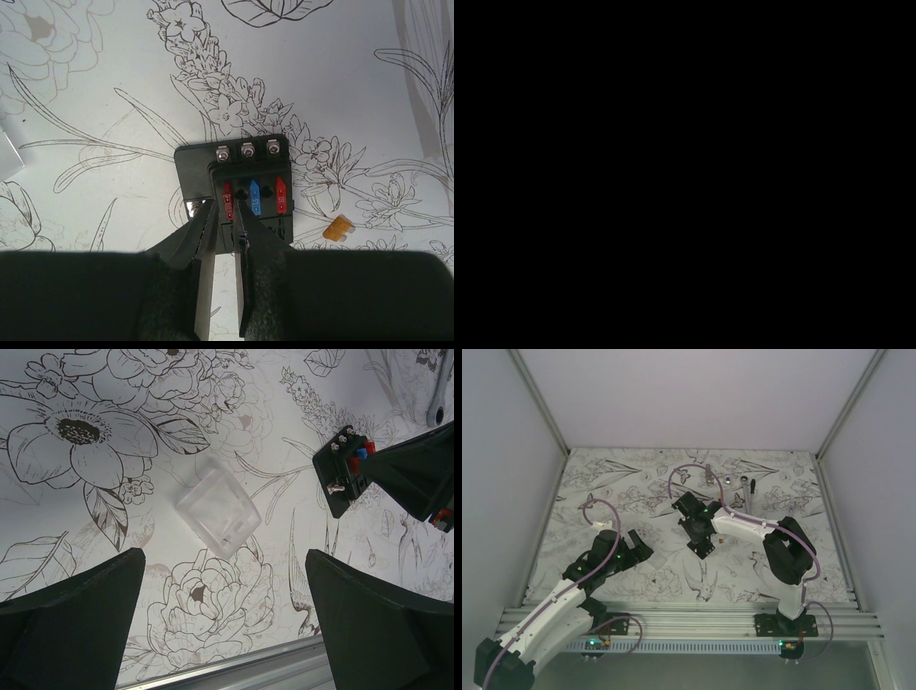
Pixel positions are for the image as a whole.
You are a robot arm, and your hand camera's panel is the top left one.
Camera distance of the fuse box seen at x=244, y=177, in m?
Looks like 0.163 metres.

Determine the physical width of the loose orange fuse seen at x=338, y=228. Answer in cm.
Approximately 2.0 centimetres.

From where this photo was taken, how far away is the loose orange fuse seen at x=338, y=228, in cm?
Close to 20.1 centimetres.

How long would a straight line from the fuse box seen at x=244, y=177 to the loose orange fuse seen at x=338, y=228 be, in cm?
Looks like 8.8 centimetres.

